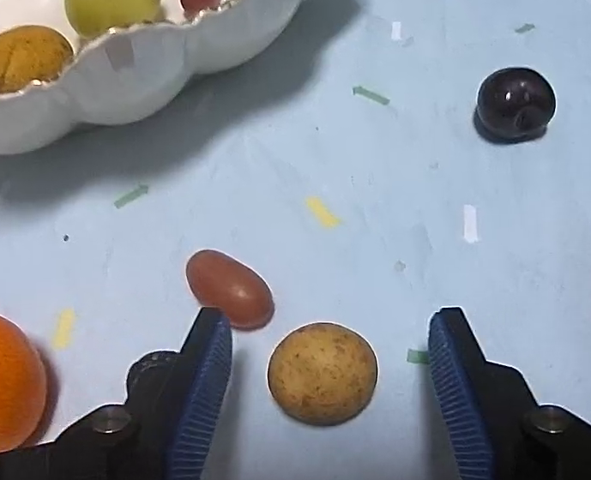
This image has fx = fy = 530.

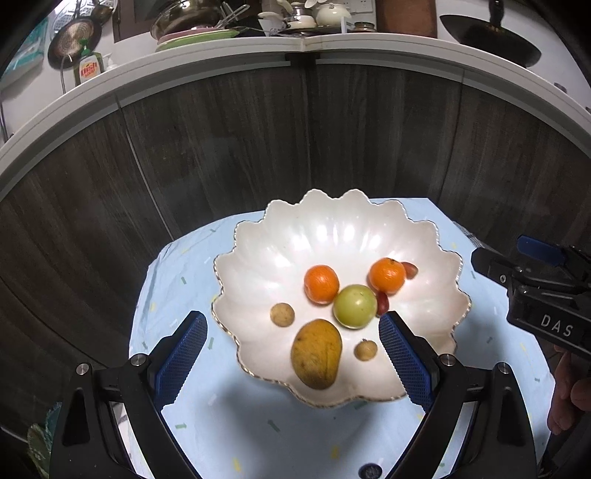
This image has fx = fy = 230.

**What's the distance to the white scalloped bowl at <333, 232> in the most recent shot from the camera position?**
The camera is separated from the white scalloped bowl at <333, 232> in the most recent shot by 12.9 in.

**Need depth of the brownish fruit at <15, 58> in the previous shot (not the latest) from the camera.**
The brownish fruit at <15, 58> in the previous shot (not the latest) appears at a camera distance of 6.9 in.

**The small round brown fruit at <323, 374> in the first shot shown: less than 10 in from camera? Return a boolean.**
True

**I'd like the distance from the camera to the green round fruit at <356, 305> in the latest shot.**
Judging by eye, the green round fruit at <356, 305> in the latest shot is 8.6 in from the camera.

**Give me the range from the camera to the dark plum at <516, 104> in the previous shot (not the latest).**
The estimated depth of the dark plum at <516, 104> in the previous shot (not the latest) from the camera is 6.6 in.

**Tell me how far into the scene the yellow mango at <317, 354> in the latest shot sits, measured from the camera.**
The estimated depth of the yellow mango at <317, 354> in the latest shot from the camera is 7.2 in.

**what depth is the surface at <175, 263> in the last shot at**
The photo places the surface at <175, 263> in the last shot at a depth of 13.1 in.

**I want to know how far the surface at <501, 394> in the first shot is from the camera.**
The estimated depth of the surface at <501, 394> in the first shot from the camera is 3.4 in.

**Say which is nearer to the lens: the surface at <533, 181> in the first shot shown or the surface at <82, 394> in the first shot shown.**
Weighing the surface at <533, 181> in the first shot shown against the surface at <82, 394> in the first shot shown for camera distance, the nearer is the surface at <82, 394> in the first shot shown.

